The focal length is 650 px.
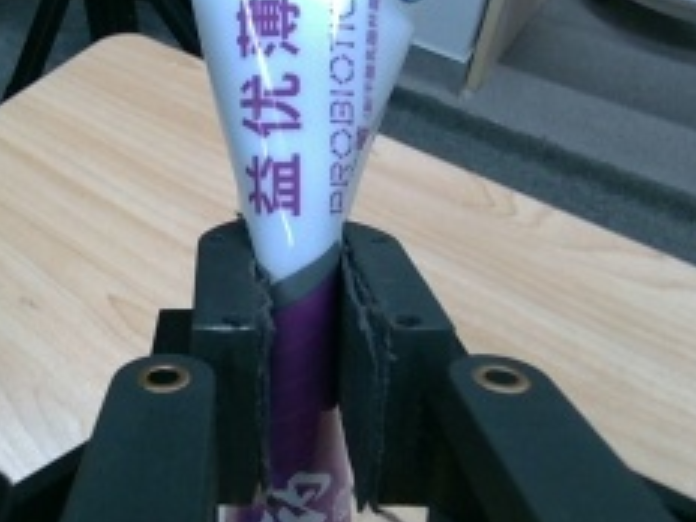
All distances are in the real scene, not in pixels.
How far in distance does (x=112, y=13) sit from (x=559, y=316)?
126.8cm

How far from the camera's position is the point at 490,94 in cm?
143.7

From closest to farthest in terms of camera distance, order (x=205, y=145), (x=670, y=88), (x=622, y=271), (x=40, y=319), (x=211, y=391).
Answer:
(x=211, y=391)
(x=40, y=319)
(x=622, y=271)
(x=205, y=145)
(x=670, y=88)

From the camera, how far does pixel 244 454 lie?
3.08 inches

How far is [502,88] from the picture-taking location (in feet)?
4.758

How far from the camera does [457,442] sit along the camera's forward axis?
0.230ft

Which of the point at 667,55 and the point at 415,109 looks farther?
the point at 667,55

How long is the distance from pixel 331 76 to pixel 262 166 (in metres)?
0.014

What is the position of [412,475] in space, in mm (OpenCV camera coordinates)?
(7, 26, 83)

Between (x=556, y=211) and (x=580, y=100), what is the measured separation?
3.865ft

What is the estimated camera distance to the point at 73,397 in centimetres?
26.4

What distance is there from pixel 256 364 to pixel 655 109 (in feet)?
5.071

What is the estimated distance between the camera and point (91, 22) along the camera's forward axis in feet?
4.358

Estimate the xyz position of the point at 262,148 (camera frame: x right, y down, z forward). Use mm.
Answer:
(-11, -14, 82)

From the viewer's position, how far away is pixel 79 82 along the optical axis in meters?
0.400

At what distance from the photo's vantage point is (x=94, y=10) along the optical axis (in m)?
1.306

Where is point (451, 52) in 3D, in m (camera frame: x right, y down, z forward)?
(0.211, -0.439, 1.406)

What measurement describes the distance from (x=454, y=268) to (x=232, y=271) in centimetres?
26.0

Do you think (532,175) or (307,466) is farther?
(532,175)

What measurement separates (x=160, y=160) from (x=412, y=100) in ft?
3.694

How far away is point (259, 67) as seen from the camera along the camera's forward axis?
0.254 feet

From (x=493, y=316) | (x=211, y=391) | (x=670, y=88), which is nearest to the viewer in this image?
(x=211, y=391)

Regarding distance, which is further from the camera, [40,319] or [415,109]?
[415,109]
